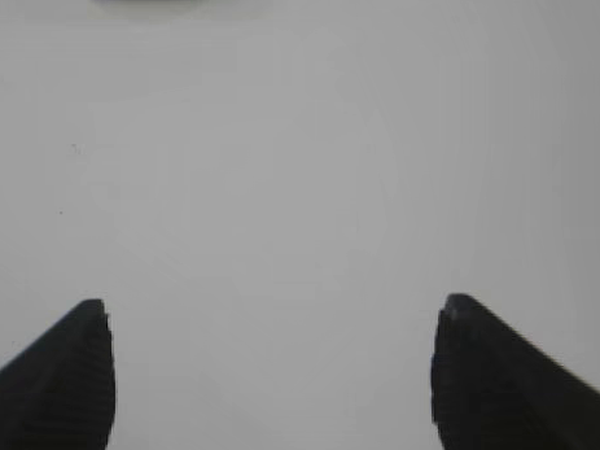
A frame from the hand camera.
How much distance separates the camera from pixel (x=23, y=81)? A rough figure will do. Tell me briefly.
460 millimeters or so.
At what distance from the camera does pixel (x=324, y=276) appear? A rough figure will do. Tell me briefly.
About 375 millimeters.
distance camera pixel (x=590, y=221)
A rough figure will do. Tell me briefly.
Maybe 398 millimeters.
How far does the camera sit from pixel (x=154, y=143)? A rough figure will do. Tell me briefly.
It's about 428 millimeters away.
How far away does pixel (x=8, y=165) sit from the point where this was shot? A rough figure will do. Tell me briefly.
Somewhere near 417 millimeters.
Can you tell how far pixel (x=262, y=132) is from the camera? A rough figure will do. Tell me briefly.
434 millimeters, roughly.
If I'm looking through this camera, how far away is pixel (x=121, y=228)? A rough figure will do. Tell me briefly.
391 millimeters.
